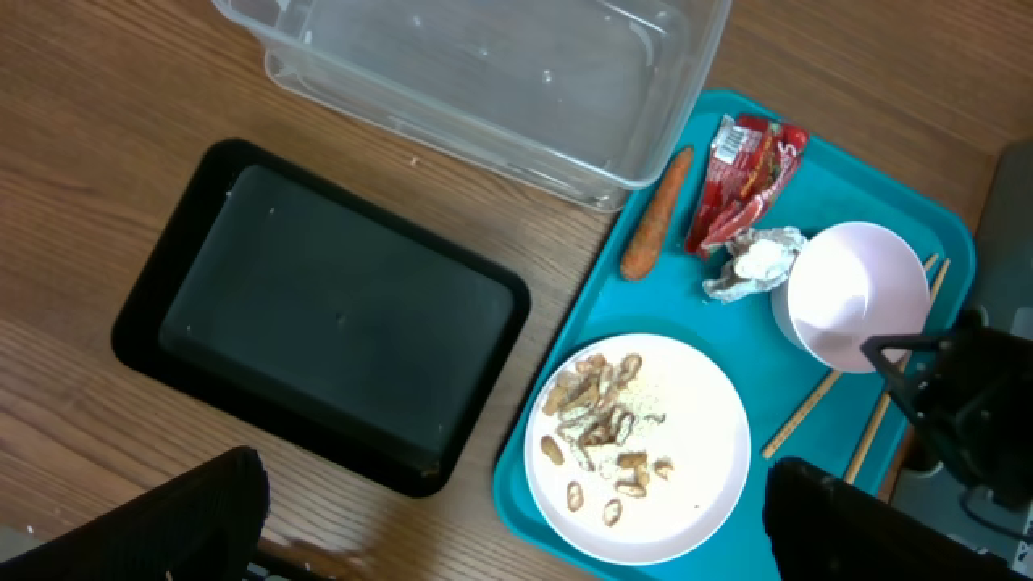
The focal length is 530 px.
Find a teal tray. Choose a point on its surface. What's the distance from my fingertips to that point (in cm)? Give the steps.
Where the fingertips would meet: at (512, 477), depth ≈ 9.5 cm
Teal tray: at (836, 192), depth ≈ 46.2 cm
Forward = object depth - fingertip depth = 46.2 - 9.5 = 36.7 cm
Right of the fingertips ≈ 28.4 cm
Down from the fingertips ≈ -12.1 cm
Total distance = √(forward² + right² + down²) = √(36.7² + 28.4² + (-12.1)²) = 48.0 cm
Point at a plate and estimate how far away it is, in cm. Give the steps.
Location: (672, 518)
Edges: (525, 449), (749, 449)
Span in the image = 749 - 525 = 224 px
Real span ≈ 18.4 cm
Depth = focal length · real span / span in the image = 530 · 18.4 / 224 = 43.5 cm
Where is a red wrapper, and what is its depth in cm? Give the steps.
Location: (759, 144)
Edges: (720, 246), (768, 119)
Span in the image = √((768 - 720)² + (246 - 119)²) = 136 px
Real span ≈ 11.7 cm
Depth = focal length · real span / span in the image = 530 · 11.7 / 136 = 45.6 cm
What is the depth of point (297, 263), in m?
0.422
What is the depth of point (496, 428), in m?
0.434
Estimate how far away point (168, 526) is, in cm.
6.9
